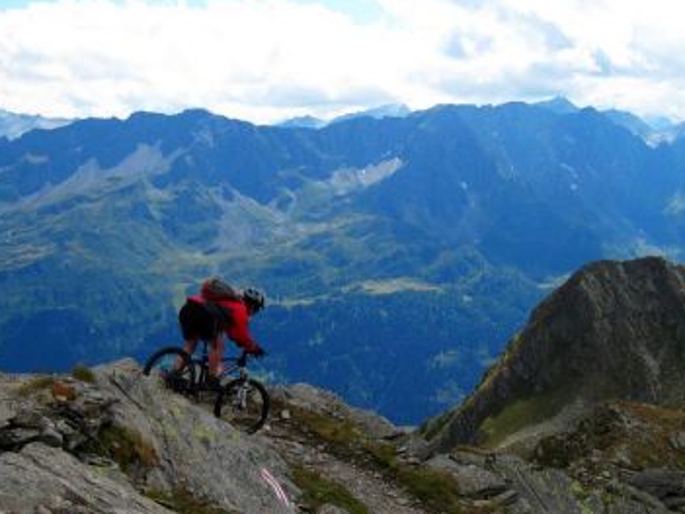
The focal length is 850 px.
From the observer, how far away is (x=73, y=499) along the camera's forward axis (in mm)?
14901

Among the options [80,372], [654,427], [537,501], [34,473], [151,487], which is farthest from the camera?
[654,427]

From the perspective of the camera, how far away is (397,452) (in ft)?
108

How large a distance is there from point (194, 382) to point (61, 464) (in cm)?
835

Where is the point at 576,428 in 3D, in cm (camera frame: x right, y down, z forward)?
(1647, 1212, 5968)

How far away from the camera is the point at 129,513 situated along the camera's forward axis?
15403 millimetres

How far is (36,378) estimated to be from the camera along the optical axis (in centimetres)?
2184

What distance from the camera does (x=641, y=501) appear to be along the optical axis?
113 feet

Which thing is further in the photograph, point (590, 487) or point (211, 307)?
point (590, 487)

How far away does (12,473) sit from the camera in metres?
14.6

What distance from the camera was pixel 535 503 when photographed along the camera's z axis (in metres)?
31.3

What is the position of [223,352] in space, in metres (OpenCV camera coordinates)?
(-3.43, 2.77, 24.42)

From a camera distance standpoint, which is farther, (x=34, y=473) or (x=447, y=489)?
(x=447, y=489)

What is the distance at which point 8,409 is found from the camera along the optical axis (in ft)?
58.5

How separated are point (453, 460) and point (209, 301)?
606 inches

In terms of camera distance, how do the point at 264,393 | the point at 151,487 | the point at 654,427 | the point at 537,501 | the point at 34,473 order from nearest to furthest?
the point at 34,473, the point at 151,487, the point at 264,393, the point at 537,501, the point at 654,427

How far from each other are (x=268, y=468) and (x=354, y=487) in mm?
5239

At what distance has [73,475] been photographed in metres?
16.1

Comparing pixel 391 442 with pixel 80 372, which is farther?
pixel 391 442

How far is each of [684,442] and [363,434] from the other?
3215cm

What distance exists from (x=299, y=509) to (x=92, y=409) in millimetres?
6819

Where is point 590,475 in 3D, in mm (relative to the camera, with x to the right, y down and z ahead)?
(10825, 9567, 36919)

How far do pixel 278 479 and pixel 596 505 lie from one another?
15.1 m
